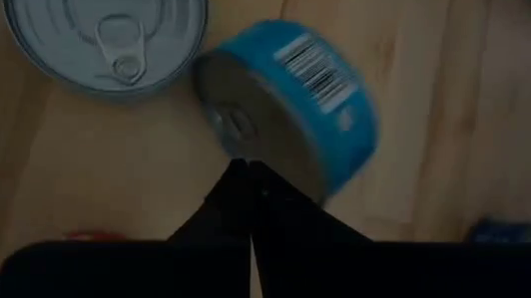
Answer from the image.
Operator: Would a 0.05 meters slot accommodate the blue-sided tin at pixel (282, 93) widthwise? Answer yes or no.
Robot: No
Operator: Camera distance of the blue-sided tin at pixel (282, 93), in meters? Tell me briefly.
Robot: 0.111 meters, roughly.
